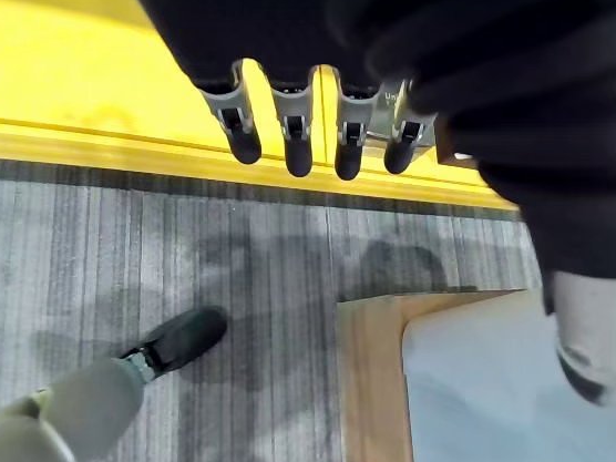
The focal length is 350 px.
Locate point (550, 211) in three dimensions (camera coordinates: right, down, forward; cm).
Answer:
(4.3, -0.4, 6.0)

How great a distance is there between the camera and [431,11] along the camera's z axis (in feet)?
0.200

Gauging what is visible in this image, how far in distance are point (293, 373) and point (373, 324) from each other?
0.167 metres

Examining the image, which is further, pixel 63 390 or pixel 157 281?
pixel 157 281

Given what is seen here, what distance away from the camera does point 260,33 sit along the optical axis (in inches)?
2.89

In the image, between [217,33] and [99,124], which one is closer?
[217,33]

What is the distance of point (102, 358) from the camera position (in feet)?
1.568

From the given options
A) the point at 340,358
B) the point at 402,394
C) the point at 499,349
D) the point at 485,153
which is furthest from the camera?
the point at 340,358

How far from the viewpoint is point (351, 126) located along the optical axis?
16.3cm

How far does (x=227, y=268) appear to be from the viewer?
1.821 feet

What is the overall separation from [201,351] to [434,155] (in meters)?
0.424

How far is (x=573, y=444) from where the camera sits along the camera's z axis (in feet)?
0.715

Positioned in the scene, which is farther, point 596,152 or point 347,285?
point 347,285

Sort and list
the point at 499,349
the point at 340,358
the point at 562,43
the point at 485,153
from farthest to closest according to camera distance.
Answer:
the point at 340,358 > the point at 499,349 > the point at 485,153 > the point at 562,43

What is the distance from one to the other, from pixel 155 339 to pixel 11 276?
7.65 inches

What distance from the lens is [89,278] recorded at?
1.634ft

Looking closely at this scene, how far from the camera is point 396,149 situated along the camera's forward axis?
0.603ft

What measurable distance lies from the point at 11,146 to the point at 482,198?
0.528 metres

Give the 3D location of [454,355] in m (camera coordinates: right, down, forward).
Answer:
(0.153, 0.129, 0.340)

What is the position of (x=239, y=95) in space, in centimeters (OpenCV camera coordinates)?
(-2.4, -4.7, 13.0)

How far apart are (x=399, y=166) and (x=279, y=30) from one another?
0.134 meters

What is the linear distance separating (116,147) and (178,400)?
355mm

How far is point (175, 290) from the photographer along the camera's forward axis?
0.527 metres
